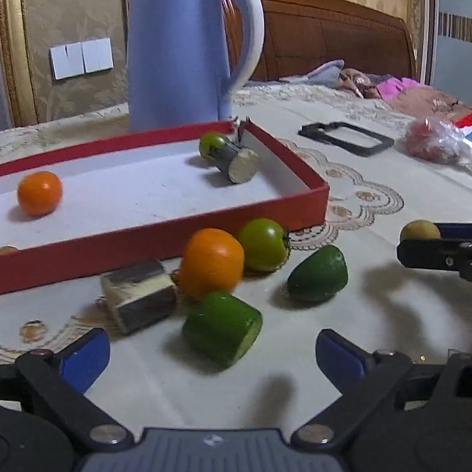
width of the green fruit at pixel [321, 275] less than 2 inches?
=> yes
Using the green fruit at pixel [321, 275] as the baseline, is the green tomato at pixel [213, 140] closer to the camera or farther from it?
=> farther
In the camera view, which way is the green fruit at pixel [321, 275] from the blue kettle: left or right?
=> right
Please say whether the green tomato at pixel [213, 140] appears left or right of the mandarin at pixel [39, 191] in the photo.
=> right
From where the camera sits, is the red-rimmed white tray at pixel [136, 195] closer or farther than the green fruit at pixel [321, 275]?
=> farther
